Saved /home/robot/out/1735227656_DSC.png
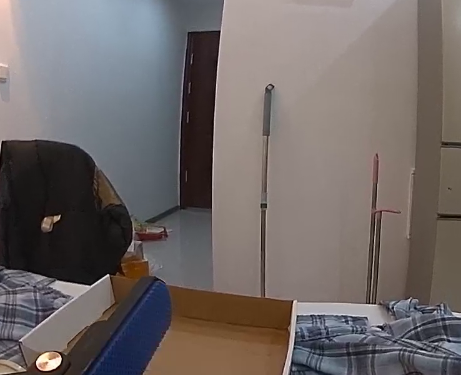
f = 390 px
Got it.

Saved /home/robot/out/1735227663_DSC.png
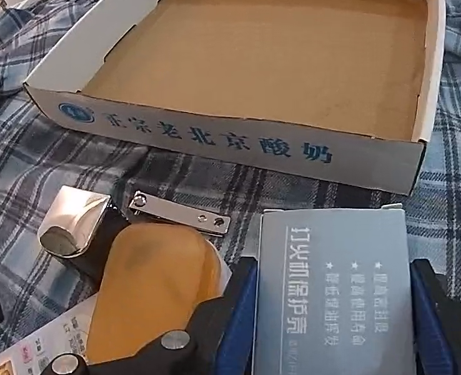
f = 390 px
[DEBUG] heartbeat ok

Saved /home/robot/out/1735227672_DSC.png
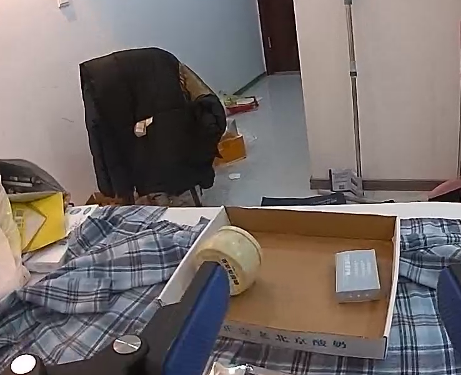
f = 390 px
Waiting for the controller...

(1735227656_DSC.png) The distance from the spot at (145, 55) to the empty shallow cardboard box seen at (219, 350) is 11.8ft.
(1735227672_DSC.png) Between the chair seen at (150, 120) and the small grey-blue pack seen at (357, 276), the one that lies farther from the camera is the chair.
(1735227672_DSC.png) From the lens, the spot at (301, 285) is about 1.4ft away.
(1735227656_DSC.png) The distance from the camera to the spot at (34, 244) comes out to 4.9ft.
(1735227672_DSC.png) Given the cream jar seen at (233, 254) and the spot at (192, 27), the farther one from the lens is the spot at (192, 27).
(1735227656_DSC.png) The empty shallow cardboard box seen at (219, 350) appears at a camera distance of 1.3ft.
